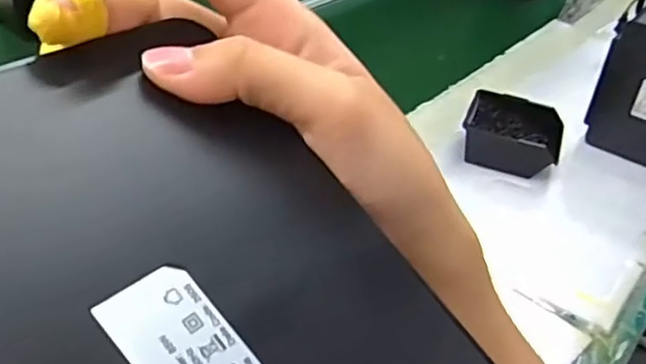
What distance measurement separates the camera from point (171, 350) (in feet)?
0.49

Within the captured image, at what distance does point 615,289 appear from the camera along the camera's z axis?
0.69m

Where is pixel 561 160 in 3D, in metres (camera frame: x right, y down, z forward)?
(0.329, -0.029, 0.851)

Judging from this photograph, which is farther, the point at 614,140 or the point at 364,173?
the point at 614,140

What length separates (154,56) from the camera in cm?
18.6

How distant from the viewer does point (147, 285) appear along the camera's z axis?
156mm

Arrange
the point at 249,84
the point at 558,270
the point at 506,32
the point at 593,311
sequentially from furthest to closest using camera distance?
1. the point at 506,32
2. the point at 558,270
3. the point at 593,311
4. the point at 249,84

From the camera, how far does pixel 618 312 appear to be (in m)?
0.66

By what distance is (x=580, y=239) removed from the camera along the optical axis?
77.0cm

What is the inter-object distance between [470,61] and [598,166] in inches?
30.25

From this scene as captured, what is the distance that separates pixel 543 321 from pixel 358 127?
521 millimetres

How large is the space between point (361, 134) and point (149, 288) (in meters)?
0.08

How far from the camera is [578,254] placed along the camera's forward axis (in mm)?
746

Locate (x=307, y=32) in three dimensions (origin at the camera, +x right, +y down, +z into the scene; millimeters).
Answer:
(-5, -48, 208)

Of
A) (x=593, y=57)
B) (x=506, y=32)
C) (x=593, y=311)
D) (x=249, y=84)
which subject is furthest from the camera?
(x=506, y=32)

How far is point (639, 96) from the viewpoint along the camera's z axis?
87.3cm

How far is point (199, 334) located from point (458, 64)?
1520mm

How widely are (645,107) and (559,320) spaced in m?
0.40

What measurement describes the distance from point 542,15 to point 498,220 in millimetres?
845

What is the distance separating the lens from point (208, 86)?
185 mm

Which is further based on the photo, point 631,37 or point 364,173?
point 631,37

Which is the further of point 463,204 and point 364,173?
point 463,204

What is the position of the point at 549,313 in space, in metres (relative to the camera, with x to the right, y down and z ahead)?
(0.238, 0.138, 0.642)
